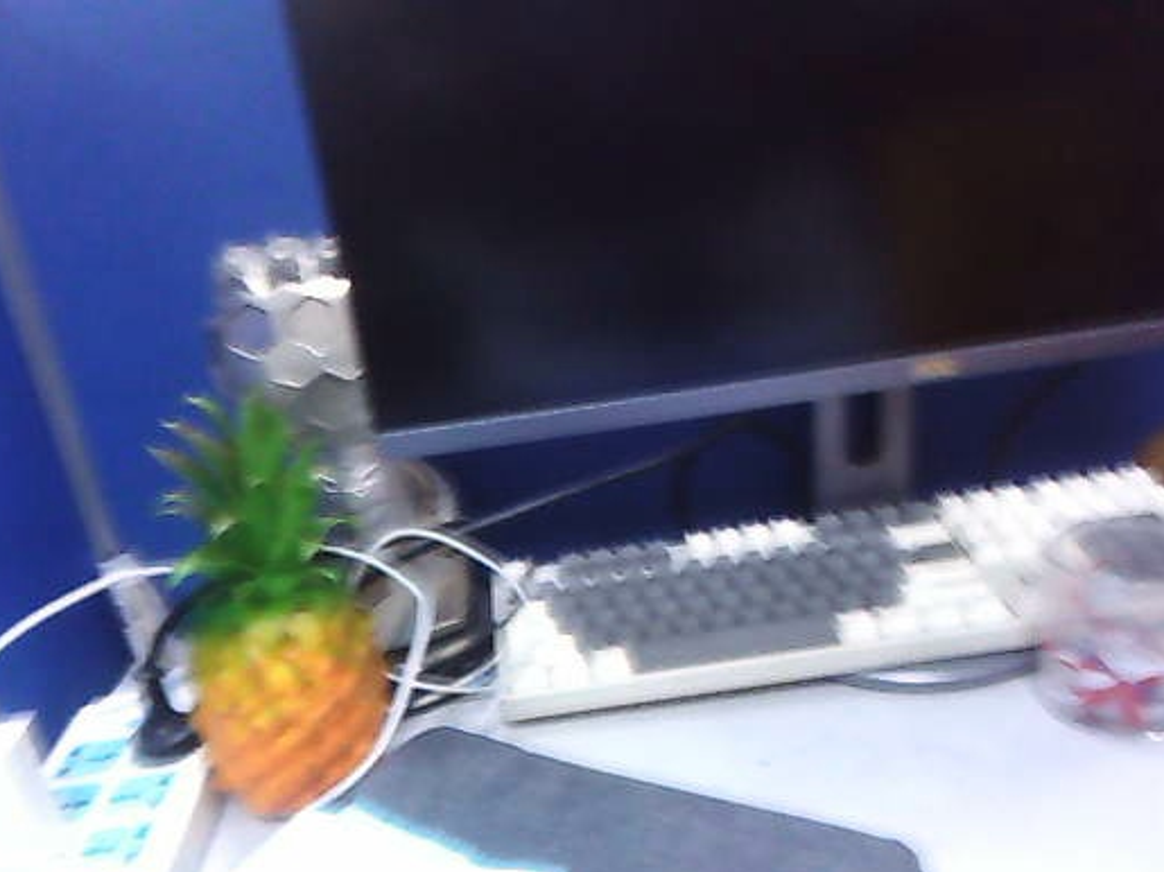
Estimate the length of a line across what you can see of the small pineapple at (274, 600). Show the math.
Physical size ~ 7.8 cm
Edge pixels: (193, 612), (350, 589)
Apparent size = sqrt((350 - 193)**2 + (612 - 589)**2) = 159 px
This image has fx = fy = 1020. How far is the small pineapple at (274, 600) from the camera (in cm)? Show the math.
Distance = focal length * physical size / apparent size = 1020 * 7.8 / 159 = 50.0 cm
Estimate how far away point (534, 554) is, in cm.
72.2
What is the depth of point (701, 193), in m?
0.518
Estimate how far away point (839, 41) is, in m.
0.496
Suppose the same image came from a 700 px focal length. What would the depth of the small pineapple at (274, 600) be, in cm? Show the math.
Distance = focal length * physical size / apparent size = 700 * 7.8 / 159 = 34.3 cm
